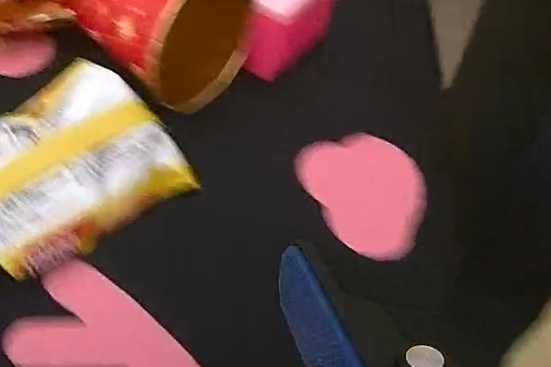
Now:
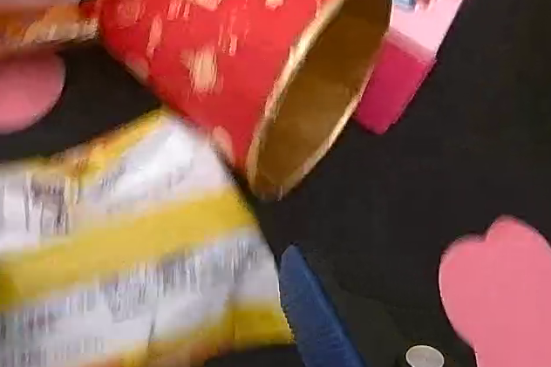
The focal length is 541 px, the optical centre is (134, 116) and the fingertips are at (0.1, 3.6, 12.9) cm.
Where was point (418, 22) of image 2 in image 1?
[282, 0]
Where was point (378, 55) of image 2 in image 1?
[251, 22]
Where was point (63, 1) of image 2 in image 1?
out of view
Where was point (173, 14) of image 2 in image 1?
[110, 0]
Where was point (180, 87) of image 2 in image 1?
[114, 42]
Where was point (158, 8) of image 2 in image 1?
out of view
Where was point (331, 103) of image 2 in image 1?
[215, 53]
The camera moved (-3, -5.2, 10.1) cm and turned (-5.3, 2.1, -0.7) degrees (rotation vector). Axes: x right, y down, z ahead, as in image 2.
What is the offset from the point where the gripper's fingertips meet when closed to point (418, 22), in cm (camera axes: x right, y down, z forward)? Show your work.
Same point in image 1: (282, 0)
Lens distortion: too large to triangulate
Depth by eye ≈ 16.2 cm
Right of the camera ≈ 9.5 cm
Down from the camera ≈ -3.2 cm
Offset = (right, down, depth) − fingertips = (9.5, -3.2, 16.2) − (0.1, 3.6, 12.9) = (9.4, -6.8, 3.3) cm
Between the fingers? no
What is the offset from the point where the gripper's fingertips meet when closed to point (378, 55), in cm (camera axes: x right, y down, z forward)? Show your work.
Same point in image 1: (251, 22)
Lens distortion: too large to triangulate
Depth by eye ≈ 16.7 cm
Right of the camera ≈ 8.2 cm
Down from the camera ≈ -2.1 cm
Offset = (right, down, depth) − fingertips = (8.2, -2.1, 16.7) − (0.1, 3.6, 12.9) = (8.1, -5.7, 3.8) cm
Between the fingers? no
